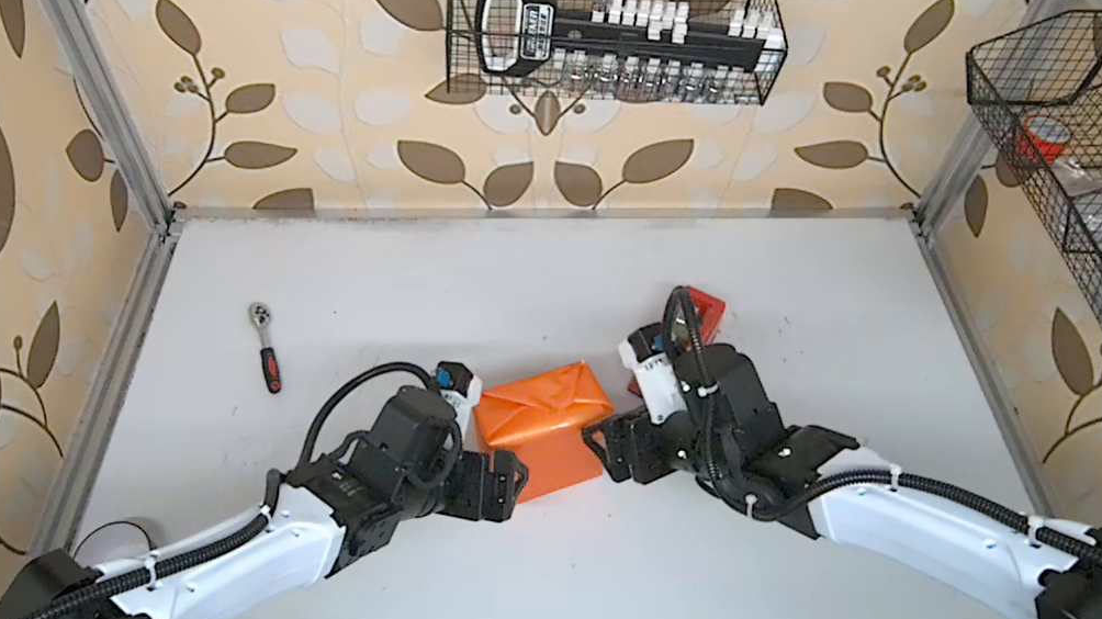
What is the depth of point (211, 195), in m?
1.25
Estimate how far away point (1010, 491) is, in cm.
95.2
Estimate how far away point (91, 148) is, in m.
1.11
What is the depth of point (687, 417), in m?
0.70
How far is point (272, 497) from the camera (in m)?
0.58
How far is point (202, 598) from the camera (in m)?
0.49
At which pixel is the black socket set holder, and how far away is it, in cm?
(518, 23), 85.2 cm
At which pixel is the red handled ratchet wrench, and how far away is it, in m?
(260, 315), 1.088 m
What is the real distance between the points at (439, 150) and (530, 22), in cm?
35.6
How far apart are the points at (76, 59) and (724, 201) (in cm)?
92.5
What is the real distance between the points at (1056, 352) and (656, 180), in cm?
55.8
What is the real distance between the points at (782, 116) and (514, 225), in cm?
41.1
